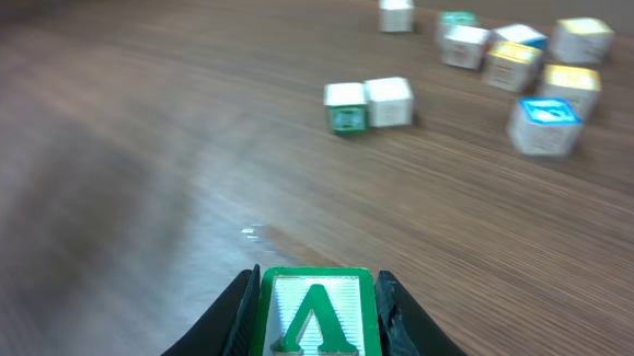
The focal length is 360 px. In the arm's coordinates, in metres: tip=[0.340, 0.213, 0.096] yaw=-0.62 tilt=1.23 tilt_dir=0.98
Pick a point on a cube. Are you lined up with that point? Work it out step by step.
Cube: at (545, 124)
Where the gripper would land if lowered straight down: (318, 288)
Error right in the image ≈ 0.149 m
Error up in the image ≈ 0.148 m
Image right, in the arm's axes = (cos(yaw), sin(yaw)) = (cos(-0.62), sin(-0.62)) = (0.814, -0.581)
Image up, in the arm's axes = (-sin(yaw), cos(yaw)) = (0.581, 0.814)
Move = error right * image right + error up * image up = 0.149 * (0.814, -0.581) + 0.148 * (0.581, 0.814) = (0.207, 0.034) m
Target = tip + move = (0.340, 0.213) + (0.207, 0.034) = (0.547, 0.247) m
Distance to move = sqrt(0.207^2 + 0.034^2) = 0.210 m
Lined up (within 0.02 m)? 0.210 >= 0.02, so no
